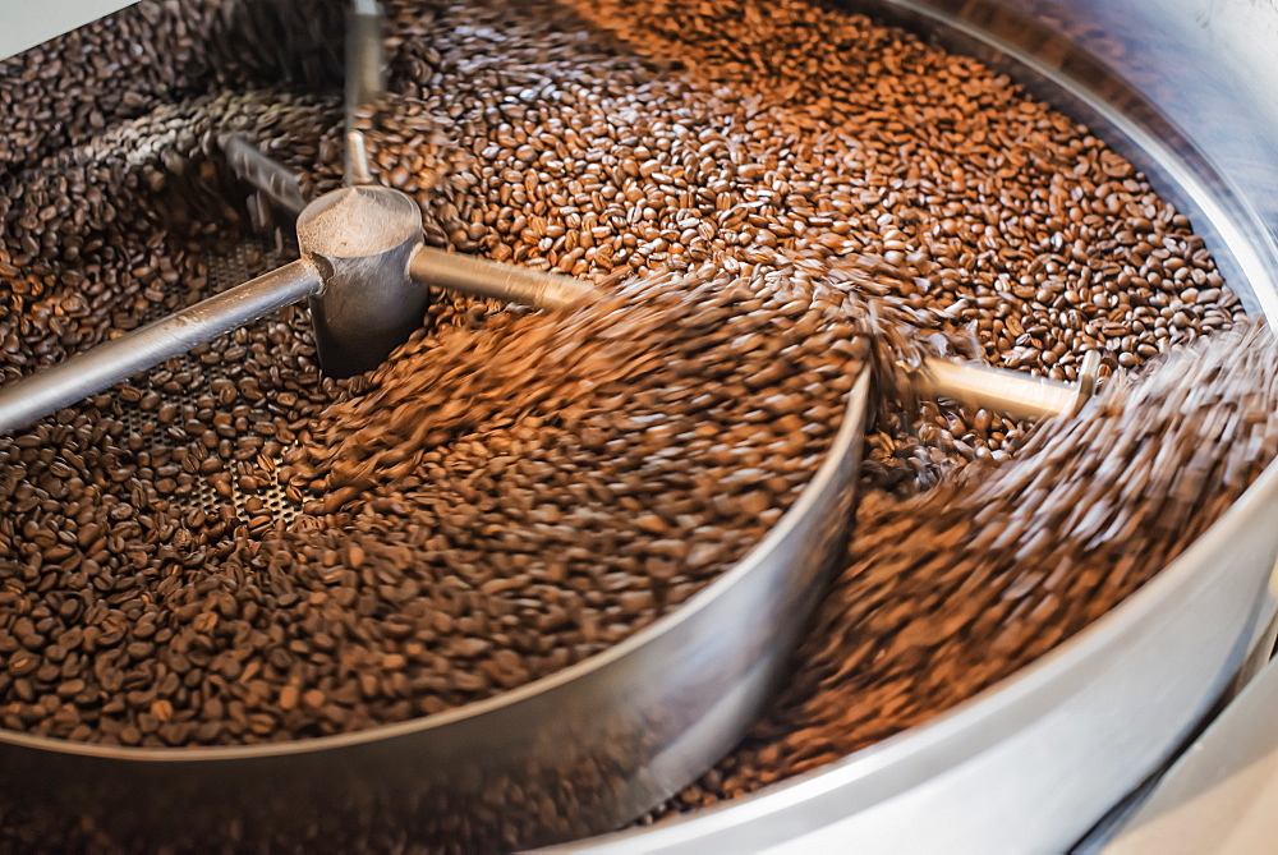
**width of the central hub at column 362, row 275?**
54 millimetres

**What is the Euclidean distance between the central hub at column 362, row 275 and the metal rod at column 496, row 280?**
68 millimetres

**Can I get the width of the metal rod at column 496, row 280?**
18 millimetres

